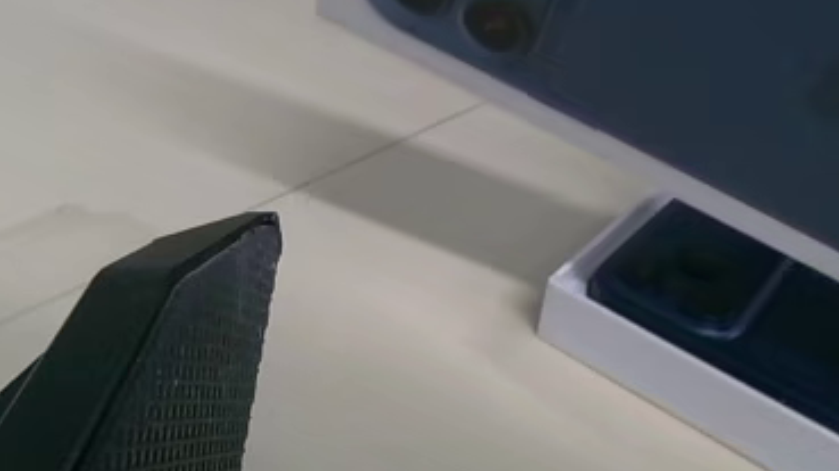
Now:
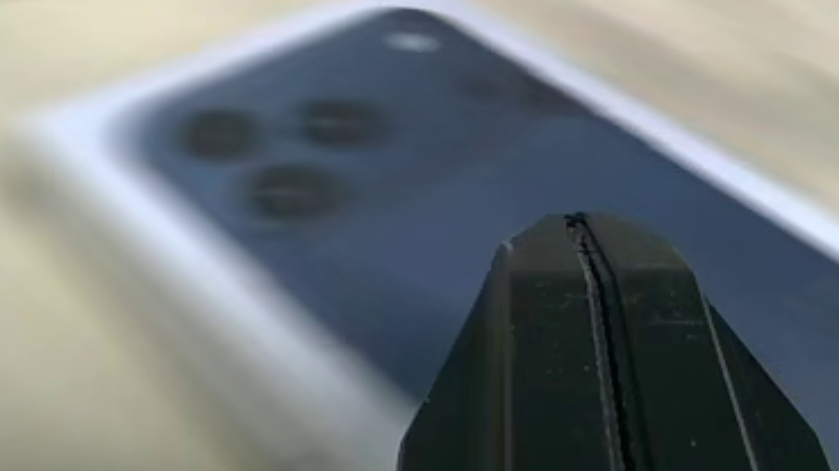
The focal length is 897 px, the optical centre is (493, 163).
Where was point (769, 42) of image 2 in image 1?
out of view
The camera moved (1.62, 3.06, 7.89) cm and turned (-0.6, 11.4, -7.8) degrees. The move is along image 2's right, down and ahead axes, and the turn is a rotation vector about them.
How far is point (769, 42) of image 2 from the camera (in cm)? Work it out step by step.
In image 1: out of view, so can't triangulate
Estimated depth ≈ 44.7 cm
